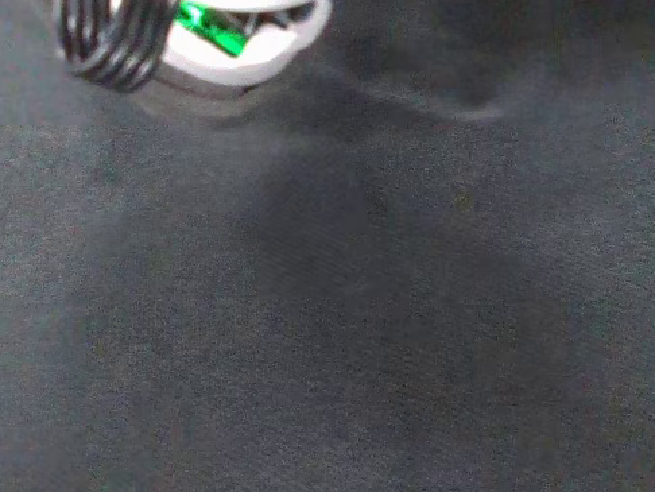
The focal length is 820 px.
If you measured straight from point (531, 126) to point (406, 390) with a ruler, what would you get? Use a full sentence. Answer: The Euclidean distance from point (531, 126) to point (406, 390) measures 0.052 m.
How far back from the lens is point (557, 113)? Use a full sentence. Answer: The depth of point (557, 113) is 0.142 m.
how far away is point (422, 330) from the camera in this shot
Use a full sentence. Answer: Point (422, 330) sits 0.125 m from the camera.
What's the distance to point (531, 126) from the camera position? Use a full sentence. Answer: The camera sees point (531, 126) at a depth of 0.142 m.
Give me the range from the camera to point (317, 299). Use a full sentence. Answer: The camera sees point (317, 299) at a depth of 0.131 m.
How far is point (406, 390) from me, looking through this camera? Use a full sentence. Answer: The distance between the lens and point (406, 390) is 0.121 m.
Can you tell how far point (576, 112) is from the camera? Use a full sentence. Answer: Measured from the camera, point (576, 112) is 0.142 m away.
